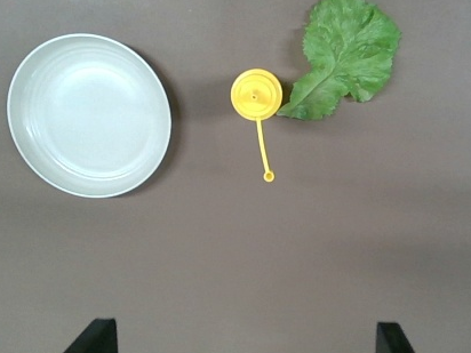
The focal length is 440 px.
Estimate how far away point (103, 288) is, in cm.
60.7
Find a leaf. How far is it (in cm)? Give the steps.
Position in the image: (351, 38)
Opposite edges: (327, 114), (364, 0)
Span in pixels = √((364 − 327)² + (114 − 0)²) = 120 px
Real span ≈ 13.9 cm
Depth = focal length × real span ÷ span in pixels = 440 × 13.9 ÷ 120 = 51.0 cm
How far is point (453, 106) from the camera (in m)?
0.546
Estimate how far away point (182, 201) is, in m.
0.578
